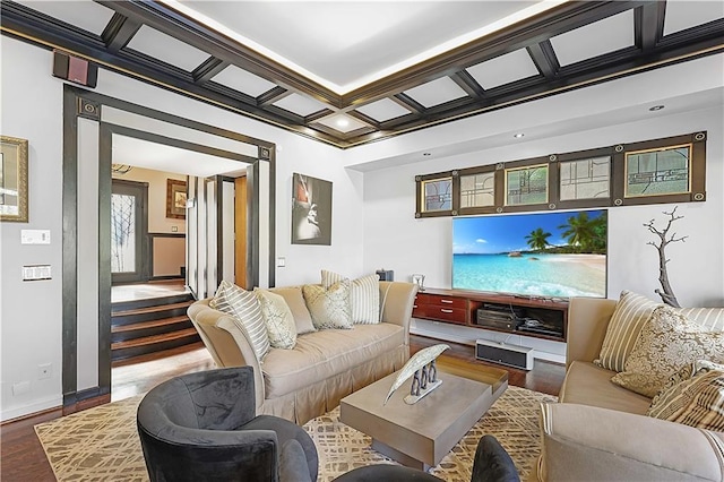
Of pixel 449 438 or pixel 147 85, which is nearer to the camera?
pixel 449 438

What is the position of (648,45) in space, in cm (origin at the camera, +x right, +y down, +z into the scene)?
(226, -153, 265)

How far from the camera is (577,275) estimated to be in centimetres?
352

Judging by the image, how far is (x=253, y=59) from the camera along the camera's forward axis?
2.79 meters

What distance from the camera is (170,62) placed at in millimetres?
3033

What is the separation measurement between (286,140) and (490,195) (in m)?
2.68

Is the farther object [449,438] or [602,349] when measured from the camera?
[602,349]

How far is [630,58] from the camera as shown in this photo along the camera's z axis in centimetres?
283

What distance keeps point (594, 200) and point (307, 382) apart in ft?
11.0

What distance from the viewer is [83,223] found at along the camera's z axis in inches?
108

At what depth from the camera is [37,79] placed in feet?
8.21

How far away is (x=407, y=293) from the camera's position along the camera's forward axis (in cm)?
368

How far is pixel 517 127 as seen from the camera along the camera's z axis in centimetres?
353

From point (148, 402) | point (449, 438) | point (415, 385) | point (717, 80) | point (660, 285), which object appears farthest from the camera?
point (660, 285)

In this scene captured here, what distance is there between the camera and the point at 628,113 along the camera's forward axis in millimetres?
3109

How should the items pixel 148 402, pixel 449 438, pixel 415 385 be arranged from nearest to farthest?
pixel 148 402 → pixel 449 438 → pixel 415 385

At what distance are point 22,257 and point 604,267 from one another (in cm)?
498

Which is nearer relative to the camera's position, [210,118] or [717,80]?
[717,80]

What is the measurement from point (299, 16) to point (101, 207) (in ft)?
7.31

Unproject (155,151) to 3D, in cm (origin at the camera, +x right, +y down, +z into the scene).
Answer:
(-254, -111, 414)

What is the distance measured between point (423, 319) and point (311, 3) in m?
3.65

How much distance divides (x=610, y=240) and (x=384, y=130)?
290 cm

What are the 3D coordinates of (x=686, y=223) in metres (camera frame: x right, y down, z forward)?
(2.99, -0.16, 3.11)
